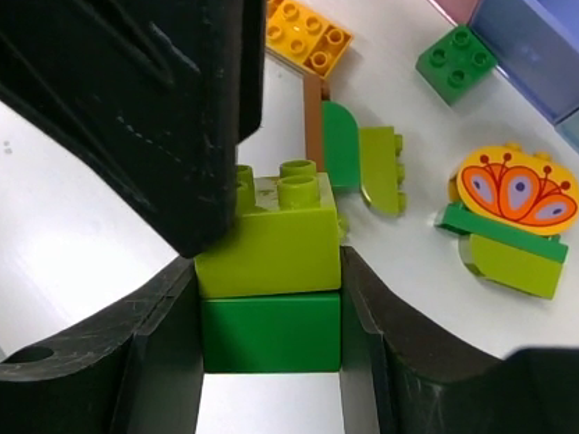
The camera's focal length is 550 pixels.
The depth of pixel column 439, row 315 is 31 centimeters.
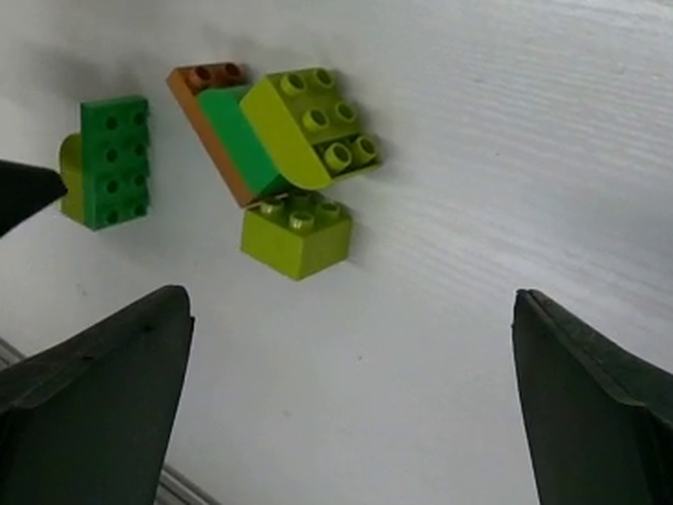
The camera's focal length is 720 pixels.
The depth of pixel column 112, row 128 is 35 centimeters.
